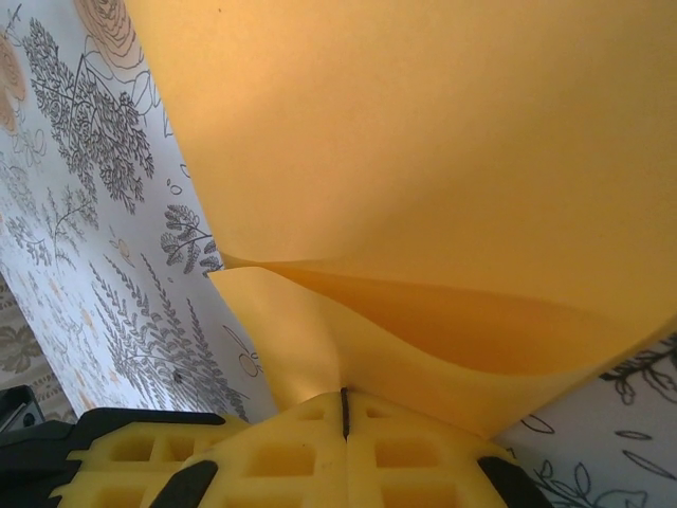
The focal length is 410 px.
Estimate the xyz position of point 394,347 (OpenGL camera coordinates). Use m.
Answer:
(0.010, -0.017, -0.075)

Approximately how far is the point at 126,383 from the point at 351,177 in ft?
0.80

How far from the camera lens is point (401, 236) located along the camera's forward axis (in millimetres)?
65

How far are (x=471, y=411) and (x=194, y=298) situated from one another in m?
0.09

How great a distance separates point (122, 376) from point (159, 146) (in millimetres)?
195

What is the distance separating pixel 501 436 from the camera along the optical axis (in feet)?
0.22

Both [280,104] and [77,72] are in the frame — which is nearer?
[280,104]

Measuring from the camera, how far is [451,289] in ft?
0.21

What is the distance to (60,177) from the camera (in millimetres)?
176

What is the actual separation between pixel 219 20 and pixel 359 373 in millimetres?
72

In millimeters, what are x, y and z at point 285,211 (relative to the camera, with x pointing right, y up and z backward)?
(-11, 8, -82)

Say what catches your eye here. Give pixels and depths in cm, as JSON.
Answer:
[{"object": "paper", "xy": [444, 148], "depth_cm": 5.5}]

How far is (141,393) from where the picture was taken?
0.757 feet

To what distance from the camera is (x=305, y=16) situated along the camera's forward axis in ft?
0.20

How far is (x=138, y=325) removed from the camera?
18.4 centimetres

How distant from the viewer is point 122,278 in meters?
0.17

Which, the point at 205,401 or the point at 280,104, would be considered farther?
the point at 205,401

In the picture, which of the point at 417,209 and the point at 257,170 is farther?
the point at 257,170
